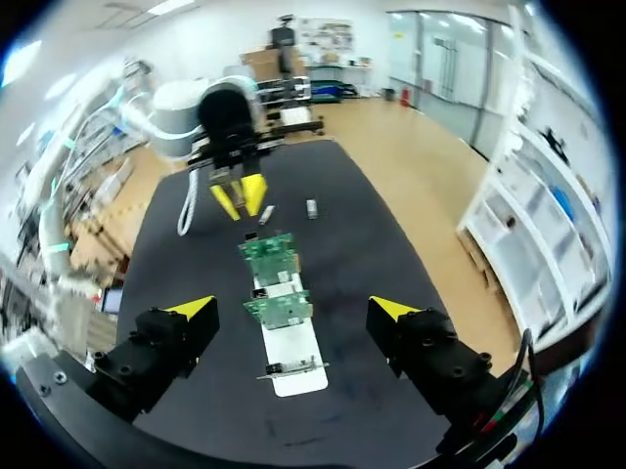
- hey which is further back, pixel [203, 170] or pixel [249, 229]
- pixel [203, 170]
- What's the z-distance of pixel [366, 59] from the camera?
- about 133.9 inches
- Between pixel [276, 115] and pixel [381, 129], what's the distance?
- about 59.8 inches
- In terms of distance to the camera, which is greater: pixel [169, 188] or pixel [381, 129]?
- pixel [381, 129]
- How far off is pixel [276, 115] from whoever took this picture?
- about 104.5 inches
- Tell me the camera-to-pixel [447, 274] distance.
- about 42.9 inches
